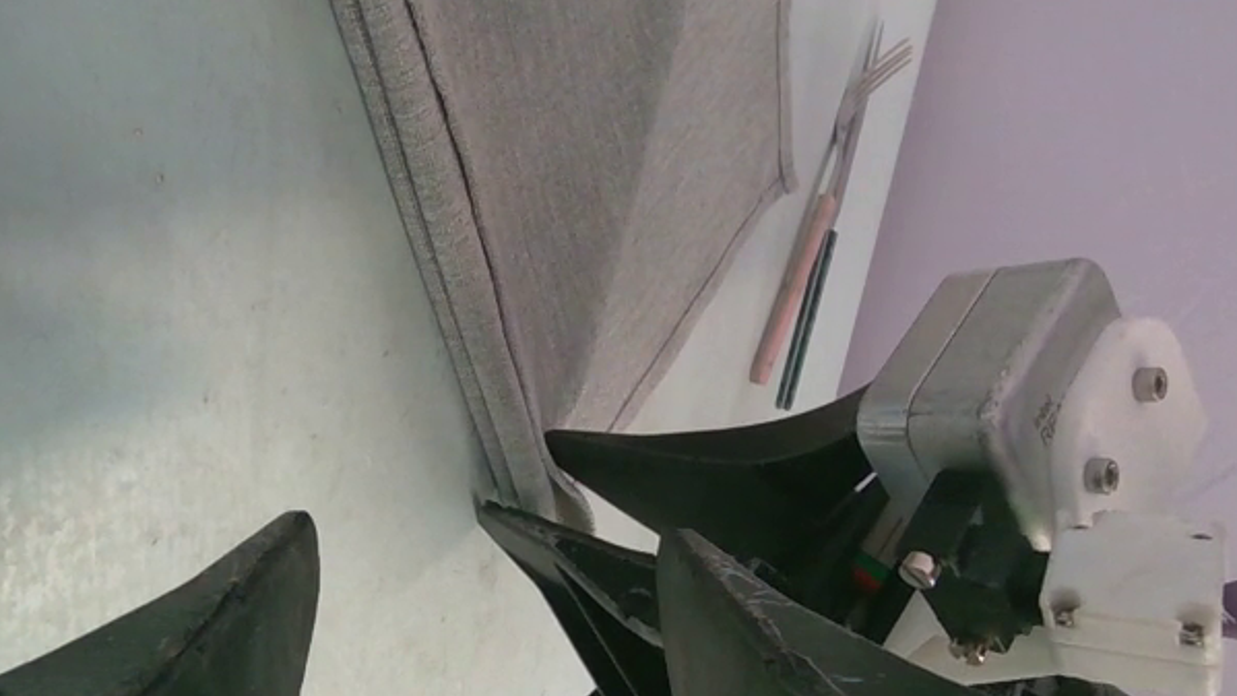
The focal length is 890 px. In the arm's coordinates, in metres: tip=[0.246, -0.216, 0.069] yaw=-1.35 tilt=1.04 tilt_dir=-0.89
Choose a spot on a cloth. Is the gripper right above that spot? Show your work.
Cloth: at (573, 67)
Going straight down, the gripper lands at: (225, 453)
Gap right in the picture ≈ 0.137 m
Gap up in the picture ≈ 0.063 m
Picture right, in the arm's axes = (cos(yaw), sin(yaw)) = (cos(-1.35), sin(-1.35)) = (0.219, -0.976)
Picture up, in the arm's axes = (-sin(yaw), cos(yaw)) = (0.976, 0.219)
Move = gap right × picture right + gap up × picture up = 0.137 × (0.219, -0.976) + 0.063 × (0.976, 0.219) = (0.091, -0.120) m
Goal = tip + move = (0.246, -0.216) + (0.091, -0.120) = (0.337, -0.336) m
Distance to move = √(0.091² + (-0.120)²) = 0.151 m
Lined up (within 0.02 m)? 0.151 ≥ 0.02, so no
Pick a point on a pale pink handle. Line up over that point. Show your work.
Pale pink handle: at (785, 310)
Going straight down, the gripper lands at: (225, 453)
Gap right in the picture ≈ 0.390 m
Gap up in the picture ≈ -0.083 m (measured parallel to the ground, though from here the point appears above the landing spot)
Picture right, in the arm's axes = (cos(yaw), sin(yaw)) = (cos(-1.35), sin(-1.35)) = (0.219, -0.976)
Picture up, in the arm's axes = (-sin(yaw), cos(yaw)) = (0.976, 0.219)
Move = gap right × picture right + gap up × picture up = 0.390 × (0.219, -0.976) + (-0.083) × (0.976, 0.219) = (0.004, -0.399) m
Goal = tip + move = (0.246, -0.216) + (0.004, -0.399) = (0.250, -0.615) m
Distance to move = √(0.004² + (-0.399)²) = 0.399 m
Lined up to begin with (within 0.02 m)? 0.399 ≥ 0.02, so no
